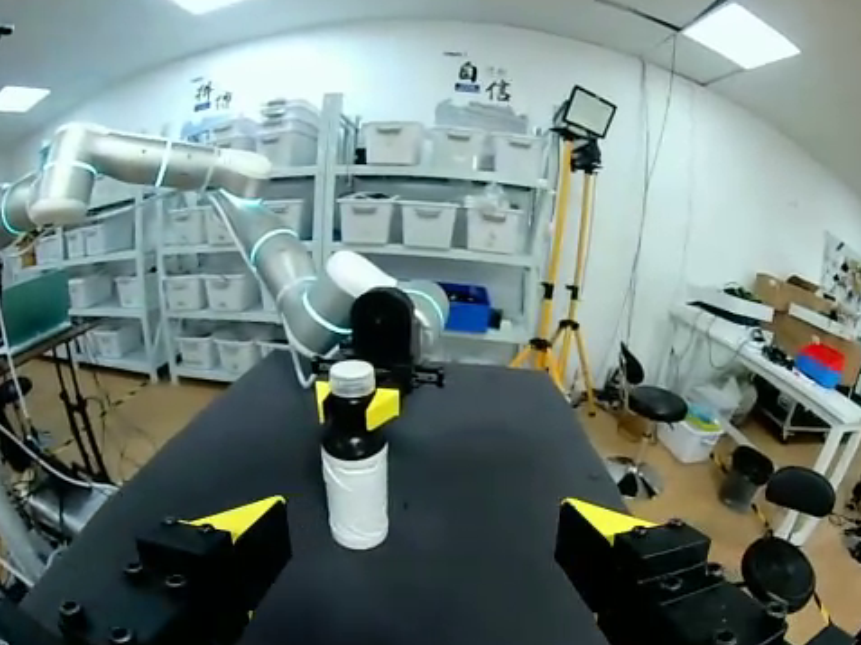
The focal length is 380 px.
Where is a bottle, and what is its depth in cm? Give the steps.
Location: (352, 448)
Opposite edges: (322, 455), (387, 455)
Apparent size = 387 - 322 = 65 px
Real size ~ 6.0 cm
Distance = focal length * real size / apparent size = 380 * 6.0 / 65 = 35.1 cm
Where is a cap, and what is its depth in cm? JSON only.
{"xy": [352, 376], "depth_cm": 31.9}
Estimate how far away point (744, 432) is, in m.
2.123
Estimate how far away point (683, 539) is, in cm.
6.8
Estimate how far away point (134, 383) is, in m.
2.145
